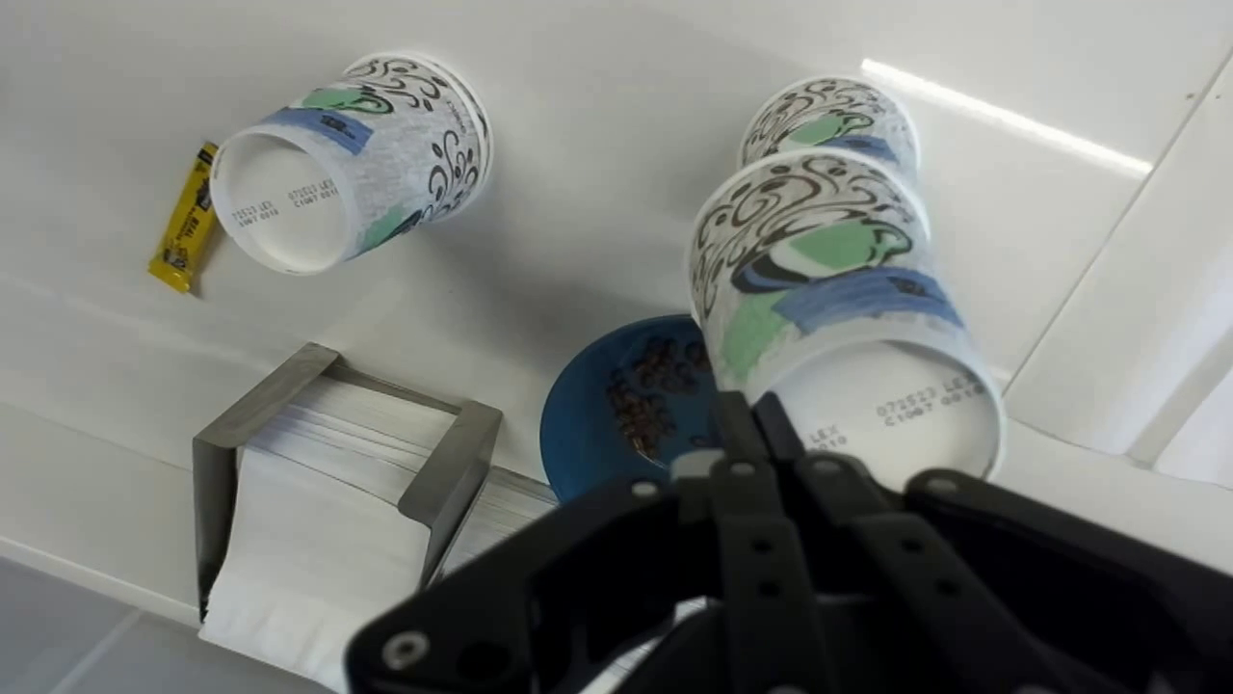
Q1. In photo terms, if a rope tied to the cup is pulled rightwards, does the cup move away from the centre or toward the centre?
A1. Toward the centre.

Q2. Suppose a cable pulls the cup and the yellow packet at (190,227) toward the lens at the same speed. Does the cup arrive first?
A2. Yes.

Q3. First claim: the yellow packet at (190,227) is closer to the camera than the cup. Second claim: the cup is closer to the camera than the yellow packet at (190,227). Which should be rejected, the second claim or the first claim?
A3. The first claim.

